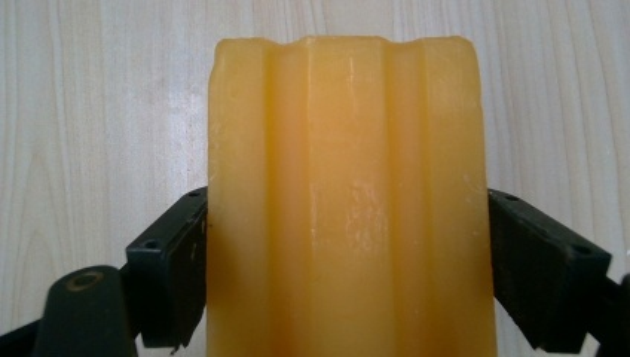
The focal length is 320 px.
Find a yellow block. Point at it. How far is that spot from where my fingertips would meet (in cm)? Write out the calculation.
Where the fingertips would meet: at (340, 197), depth ≈ 11.2 cm
Yellow block: at (345, 194), depth ≈ 7.3 cm
Ahead = object depth - fingertip depth = 7.3 - 11.2 = -3.9 cm
Right of the fingertips ≈ -0.2 cm
Down from the fingertips ≈ -0.3 cm
Straight-line distance = √(ahead² + right² + down²) = √((-3.9)² + (-0.2)² + (-0.3)²) = 3.9 cm
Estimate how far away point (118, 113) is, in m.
0.171
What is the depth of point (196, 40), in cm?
17.3
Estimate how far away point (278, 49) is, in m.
0.080
